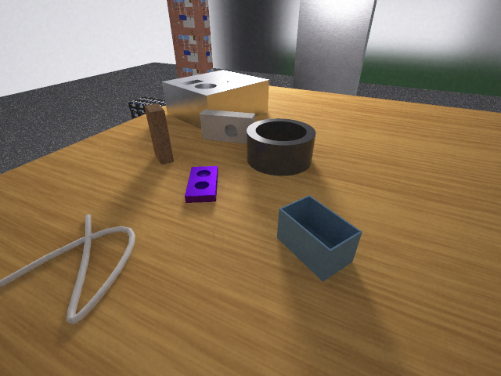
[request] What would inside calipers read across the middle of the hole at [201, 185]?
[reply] About 19 millimeters.
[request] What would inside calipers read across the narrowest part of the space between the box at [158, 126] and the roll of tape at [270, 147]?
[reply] About 114 millimeters.
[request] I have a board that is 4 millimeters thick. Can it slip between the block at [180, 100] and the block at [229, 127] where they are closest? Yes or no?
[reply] Yes.
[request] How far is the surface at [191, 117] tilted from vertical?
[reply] About 0°.
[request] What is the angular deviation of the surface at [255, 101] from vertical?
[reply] About 0°.
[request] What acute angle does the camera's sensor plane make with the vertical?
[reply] About 34°.
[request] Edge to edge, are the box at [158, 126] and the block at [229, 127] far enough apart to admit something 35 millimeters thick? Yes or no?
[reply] Yes.
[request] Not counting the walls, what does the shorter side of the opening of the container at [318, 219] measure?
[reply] About 37 millimeters.
